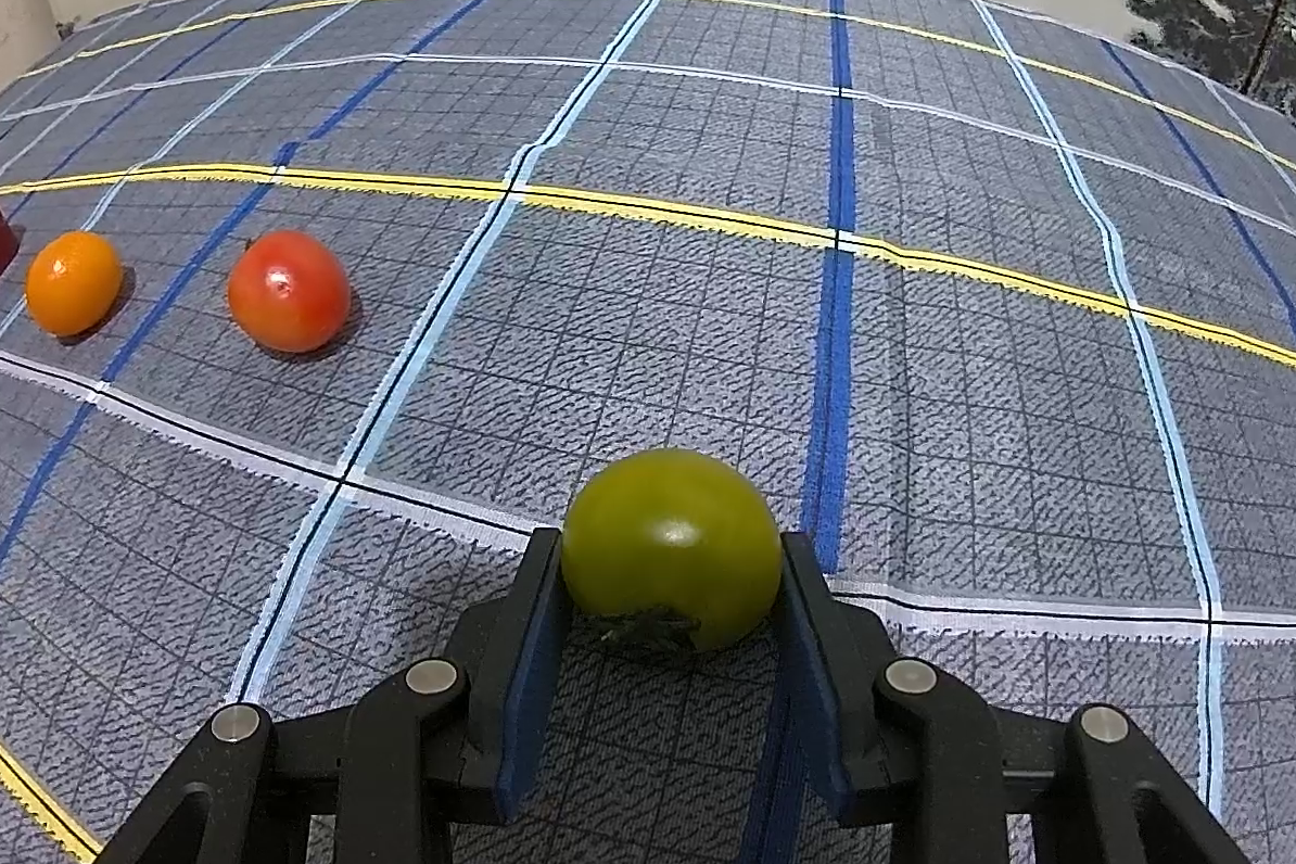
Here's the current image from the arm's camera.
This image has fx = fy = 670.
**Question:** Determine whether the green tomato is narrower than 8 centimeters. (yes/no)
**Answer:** yes

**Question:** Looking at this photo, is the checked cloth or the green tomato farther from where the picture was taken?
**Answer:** Probably the checked cloth.

